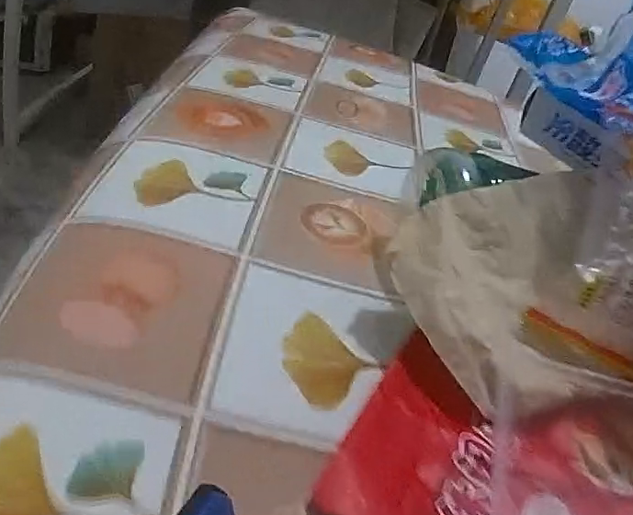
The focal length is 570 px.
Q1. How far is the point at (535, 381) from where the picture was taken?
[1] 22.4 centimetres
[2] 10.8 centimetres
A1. [1]

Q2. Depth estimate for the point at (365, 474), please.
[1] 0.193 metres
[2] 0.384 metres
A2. [1]

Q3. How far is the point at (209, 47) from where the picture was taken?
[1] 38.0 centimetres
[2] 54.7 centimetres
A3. [2]

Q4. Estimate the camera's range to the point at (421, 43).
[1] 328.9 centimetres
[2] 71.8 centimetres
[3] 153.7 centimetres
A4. [3]

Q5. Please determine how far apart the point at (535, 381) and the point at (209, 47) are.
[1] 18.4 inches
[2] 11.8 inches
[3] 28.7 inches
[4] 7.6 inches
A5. [1]

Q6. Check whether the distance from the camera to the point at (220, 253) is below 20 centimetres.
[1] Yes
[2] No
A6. [2]

